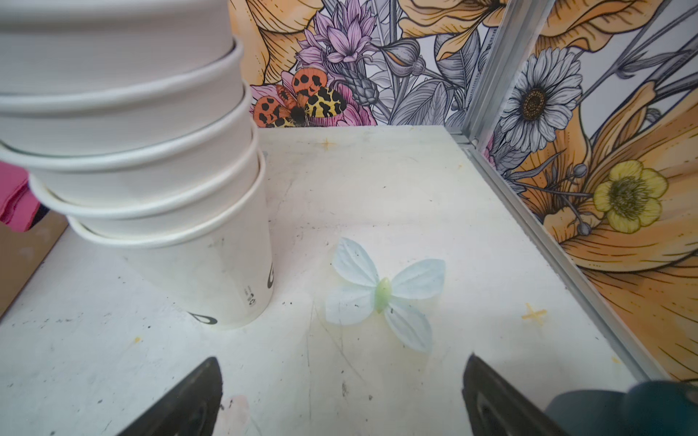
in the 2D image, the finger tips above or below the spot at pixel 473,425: above
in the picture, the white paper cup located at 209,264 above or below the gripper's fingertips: above
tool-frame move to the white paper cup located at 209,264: left: 6.8 centimeters, then up: 1.8 centimeters, then forward: 3.9 centimeters
